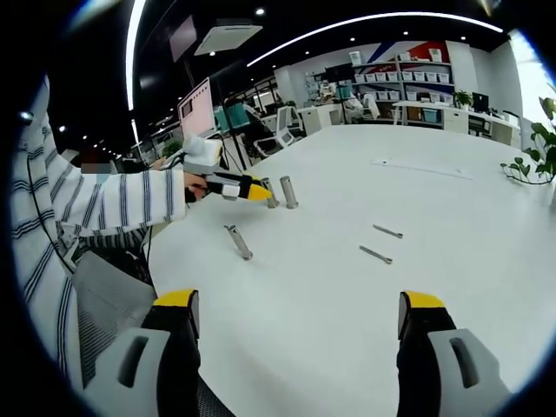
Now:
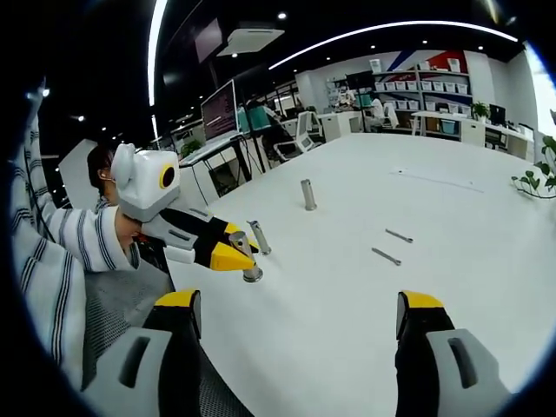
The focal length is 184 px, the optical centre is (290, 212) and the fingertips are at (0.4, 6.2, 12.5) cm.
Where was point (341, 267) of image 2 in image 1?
[328, 268]
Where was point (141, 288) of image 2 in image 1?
[128, 301]
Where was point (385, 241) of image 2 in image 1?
[373, 238]
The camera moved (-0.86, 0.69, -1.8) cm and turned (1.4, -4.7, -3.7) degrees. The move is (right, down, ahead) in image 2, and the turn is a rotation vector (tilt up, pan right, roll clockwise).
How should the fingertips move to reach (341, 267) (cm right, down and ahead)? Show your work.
In image 1: (328, 268)
Lens distortion: small
With the camera's turn undone = (328, 268) rotated by (-1.4, 4.7, 3.7) degrees = (340, 277)
Shift in y = 277 - 267 = 10 px
Pixels from centre = 277 - 212 = 65 px
Depth = (focal length · move down - pixels from centre · move ahead) / shift = (184 · 0.69 - 65 · (-1.8)) / 10 = (126.96 - (-117)) / 10 = 243.96 / 10 = 24.4 cm
Right of the camera ≈ 7.3 cm
Down from the camera ≈ 7.7 cm
From the fingertips = (right, down, depth) - fingertips = (7.3, 7.7, 24.4) - (0.4, 6.2, 12.5) = (6.9, 1.5, 11.9) cm
Between the fingers? no
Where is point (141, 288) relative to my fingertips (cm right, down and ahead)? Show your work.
In image 1: (128, 301)
Lens distortion: too large to triangulate
Depth ≈ 20.8 cm
Right of the camera ≈ -24.5 cm
Down from the camera ≈ 12.6 cm
From the fingertips = (right, down, depth) - fingertips = (-24.5, 12.6, 20.8) - (0.4, 6.2, 12.5) = (-24.9, 6.4, 8.3) cm
Between the fingers? no
